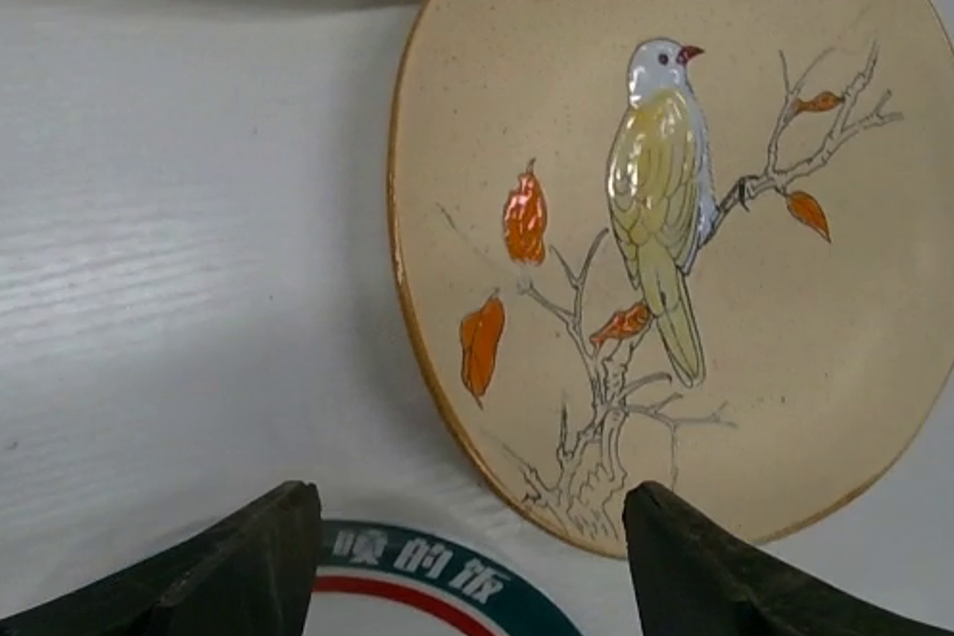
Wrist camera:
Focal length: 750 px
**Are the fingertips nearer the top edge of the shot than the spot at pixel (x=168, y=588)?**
yes

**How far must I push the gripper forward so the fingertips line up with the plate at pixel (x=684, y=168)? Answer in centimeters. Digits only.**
12.1

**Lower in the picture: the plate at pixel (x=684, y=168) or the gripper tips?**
the gripper tips

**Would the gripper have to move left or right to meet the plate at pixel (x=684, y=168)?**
right

